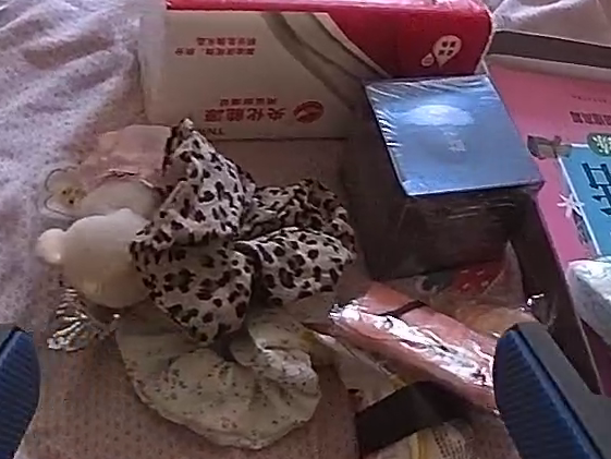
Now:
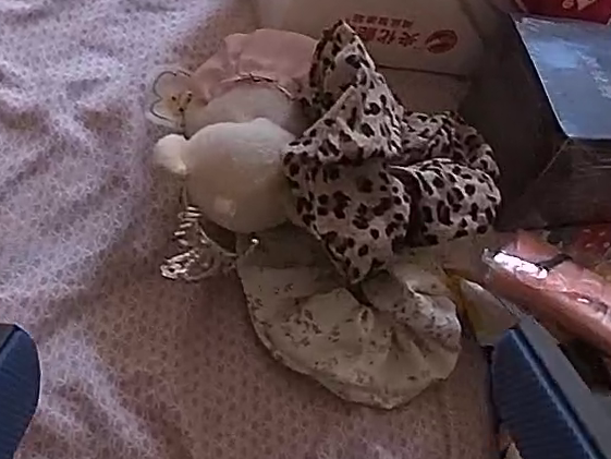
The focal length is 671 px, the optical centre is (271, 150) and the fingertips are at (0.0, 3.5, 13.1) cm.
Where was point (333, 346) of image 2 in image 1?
[198, 398]
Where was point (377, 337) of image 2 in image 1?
[239, 388]
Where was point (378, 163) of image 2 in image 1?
[216, 242]
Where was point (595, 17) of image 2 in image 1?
[458, 70]
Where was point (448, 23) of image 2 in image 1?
[311, 95]
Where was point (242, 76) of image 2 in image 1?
[109, 172]
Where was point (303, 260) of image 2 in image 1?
[171, 326]
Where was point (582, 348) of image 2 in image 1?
[427, 388]
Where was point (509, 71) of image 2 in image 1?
[368, 134]
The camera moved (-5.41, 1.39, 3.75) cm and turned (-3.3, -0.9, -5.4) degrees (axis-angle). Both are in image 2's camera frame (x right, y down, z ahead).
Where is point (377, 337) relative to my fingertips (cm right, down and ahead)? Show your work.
In image 1: (239, 388)
Lens distortion: small
Without the rotation = (239, 388) rotated by (3.3, 0.9, 5.4) degrees = (230, 342)
Disparity in x = 230 - 377 = -147 px
Pixels from centre = 230 - 271 = -41 px
Depth = (focal length × move right - pixels from centre × move ahead) / disparity = (671 × (-5.41) - (-41) × 3.75) / (-147) = (-3630.11 - (-153.75)) / (-147) = -3476.36 / (-147) = 23.6 cm
Right of the camera ≈ 3.9 cm
Down from the camera ≈ 6.8 cm
Offset = (right, down, depth) - fingertips = (3.9, 6.8, 23.6) - (0.0, 3.5, 13.1) = (3.9, 3.3, 10.5) cm
Between the fingers? no
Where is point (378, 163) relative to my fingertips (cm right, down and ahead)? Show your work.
In image 1: (216, 242)
Lens distortion: small
Without the rotation = (216, 242) rotated by (3.3, 0.9, 5.4) degrees = (220, 198)
Disparity in x = 220 - 378 = -158 px
Pixels from centre = 220 - 271 = -51 px
Depth = (focal length × move right - pixels from centre × move ahead) / disparity = (671 × (-5.41) - (-51) × 3.75) / (-158) = (-3630.11 - (-191.25)) / (-158) = -3438.86 / (-158) = 21.8 cm
Right of the camera = (x - centre x) × depth / focal length = (378 - 271) × 21.8 / 671 = 3.5 cm
Down from the camera = (y - centre y) × depth / focal length = (163 - 150) × 21.8 / 671 = 0.4 cm
Offset = (right, down, depth) - fingertips = (3.5, 0.4, 21.8) - (0.0, 3.5, 13.1) = (3.5, -3.1, 8.7) cm
Between the fingers? no
